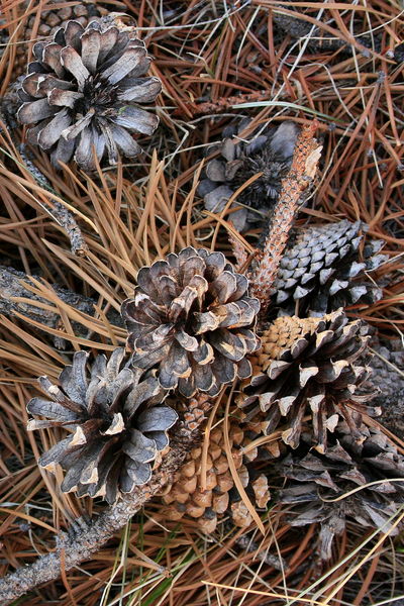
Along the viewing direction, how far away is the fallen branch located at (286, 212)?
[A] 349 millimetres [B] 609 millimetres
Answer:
A
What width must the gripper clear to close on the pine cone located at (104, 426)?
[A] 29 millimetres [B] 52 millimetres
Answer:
B
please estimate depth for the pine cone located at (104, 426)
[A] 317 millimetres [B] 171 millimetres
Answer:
A
